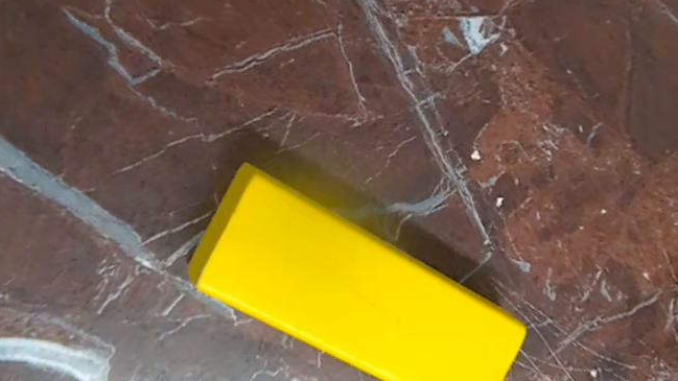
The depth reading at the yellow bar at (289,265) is 173 millimetres.
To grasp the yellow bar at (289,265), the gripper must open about 30 millimetres.
